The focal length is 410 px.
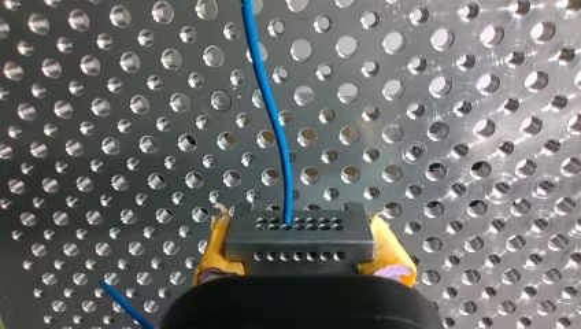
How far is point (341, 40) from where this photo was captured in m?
0.18

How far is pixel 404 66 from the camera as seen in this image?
0.18 meters

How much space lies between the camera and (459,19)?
173mm

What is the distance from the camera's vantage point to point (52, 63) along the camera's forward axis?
0.651 feet

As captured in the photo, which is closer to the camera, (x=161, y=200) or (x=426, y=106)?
(x=426, y=106)

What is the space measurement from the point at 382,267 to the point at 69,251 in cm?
20.1

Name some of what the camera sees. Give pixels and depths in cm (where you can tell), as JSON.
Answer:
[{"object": "dark grey connector", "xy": [298, 237], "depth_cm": 11.4}, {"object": "blue cable", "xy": [278, 129]}]

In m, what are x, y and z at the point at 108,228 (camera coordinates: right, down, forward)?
(-0.102, 0.029, 0.229)

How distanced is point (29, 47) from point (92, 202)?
82mm

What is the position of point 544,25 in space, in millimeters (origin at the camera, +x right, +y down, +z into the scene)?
(104, -62, 170)

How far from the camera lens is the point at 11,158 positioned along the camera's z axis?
219mm

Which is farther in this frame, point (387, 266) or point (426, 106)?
point (426, 106)

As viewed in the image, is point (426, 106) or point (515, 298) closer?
point (426, 106)

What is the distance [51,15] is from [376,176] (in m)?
0.17

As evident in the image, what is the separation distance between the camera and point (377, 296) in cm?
7.8

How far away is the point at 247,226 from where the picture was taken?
0.395 ft

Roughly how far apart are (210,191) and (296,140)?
5.4cm

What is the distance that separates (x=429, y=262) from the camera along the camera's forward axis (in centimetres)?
21.7
